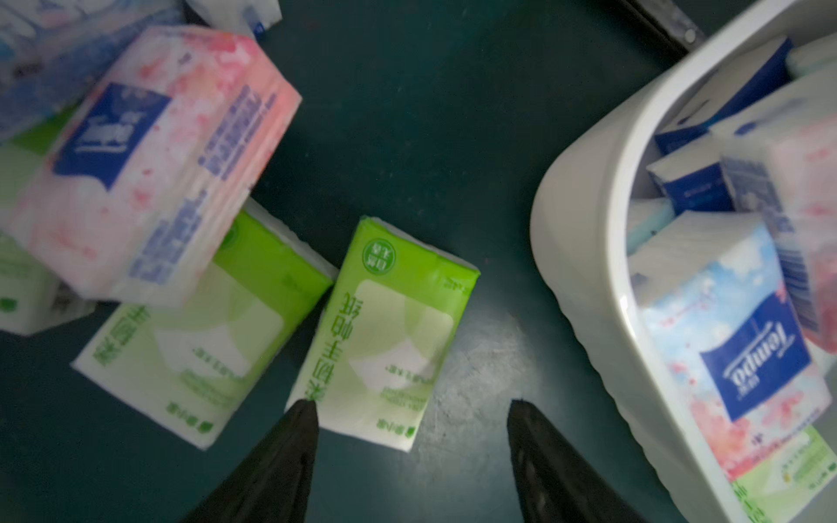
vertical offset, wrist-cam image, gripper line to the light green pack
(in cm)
Up: 1.3 centimetres
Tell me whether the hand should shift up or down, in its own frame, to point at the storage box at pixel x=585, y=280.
Up
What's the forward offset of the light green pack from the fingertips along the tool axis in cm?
Around 2.4 centimetres
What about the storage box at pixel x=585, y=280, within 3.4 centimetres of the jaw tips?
No
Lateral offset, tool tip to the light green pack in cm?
Left: 1.0 centimetres
